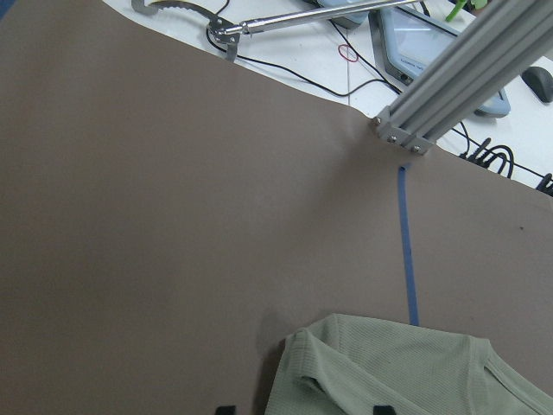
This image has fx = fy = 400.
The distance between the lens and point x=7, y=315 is 22.7 cm.
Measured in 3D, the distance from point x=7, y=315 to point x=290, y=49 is 54.8 cm.
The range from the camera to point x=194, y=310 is 27.3 cm.
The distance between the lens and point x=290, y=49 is 64.0 cm.
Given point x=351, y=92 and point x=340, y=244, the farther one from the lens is point x=351, y=92.
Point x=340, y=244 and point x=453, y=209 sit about 17.2 cm from each other.
